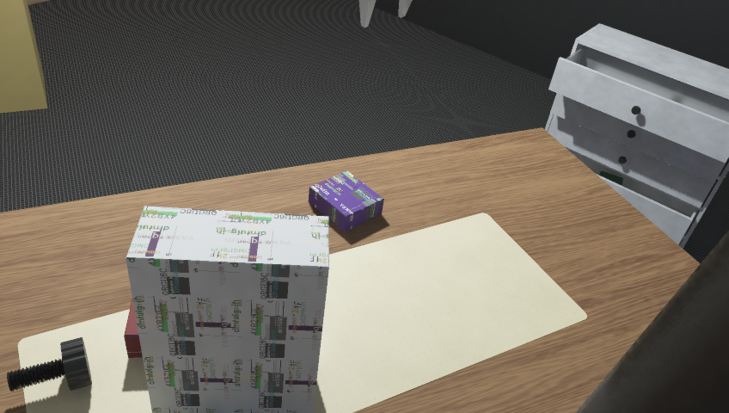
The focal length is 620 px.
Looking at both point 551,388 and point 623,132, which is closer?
point 551,388

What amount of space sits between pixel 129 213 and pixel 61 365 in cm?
27.1

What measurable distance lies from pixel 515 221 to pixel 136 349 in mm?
547

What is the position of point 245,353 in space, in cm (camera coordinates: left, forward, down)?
(10.6, 55.2, 13.0)

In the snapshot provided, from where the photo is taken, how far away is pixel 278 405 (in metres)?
0.605

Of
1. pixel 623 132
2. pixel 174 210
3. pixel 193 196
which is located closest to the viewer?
pixel 174 210

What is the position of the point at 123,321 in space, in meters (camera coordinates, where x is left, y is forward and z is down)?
(0.268, 0.691, 0.128)

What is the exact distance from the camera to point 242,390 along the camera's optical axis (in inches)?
23.09

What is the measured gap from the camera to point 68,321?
68.3cm

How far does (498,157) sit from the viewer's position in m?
1.044

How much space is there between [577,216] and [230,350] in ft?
1.970

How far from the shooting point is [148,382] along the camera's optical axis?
572 mm

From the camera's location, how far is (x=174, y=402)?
1.946ft

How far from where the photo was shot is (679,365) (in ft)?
0.815

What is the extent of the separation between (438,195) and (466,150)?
0.488ft

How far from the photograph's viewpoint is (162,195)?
34.14 inches

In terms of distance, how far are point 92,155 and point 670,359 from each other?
247.7cm

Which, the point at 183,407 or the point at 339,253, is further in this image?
the point at 339,253

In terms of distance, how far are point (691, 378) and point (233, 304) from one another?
0.358m

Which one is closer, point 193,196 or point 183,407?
point 183,407

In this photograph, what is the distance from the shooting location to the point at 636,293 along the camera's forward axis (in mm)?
822

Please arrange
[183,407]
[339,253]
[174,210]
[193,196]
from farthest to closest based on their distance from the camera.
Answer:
1. [193,196]
2. [339,253]
3. [183,407]
4. [174,210]

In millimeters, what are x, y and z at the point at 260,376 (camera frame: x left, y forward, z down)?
(97, 574, 157)
